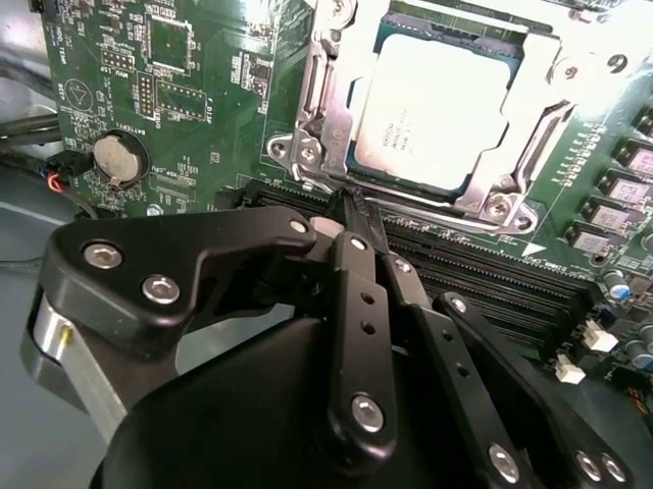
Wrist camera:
What's the camera depth reading for pixel (x=216, y=296), in mm? -> 99 mm
How far is pixel (x=393, y=203) from me, looking through this camera, in mm? -> 152 mm
Say the depth of pixel (x=428, y=192). Report lengths in mm. -> 147 mm
Pixel (x=584, y=332) — depth, in mm? -> 151 mm
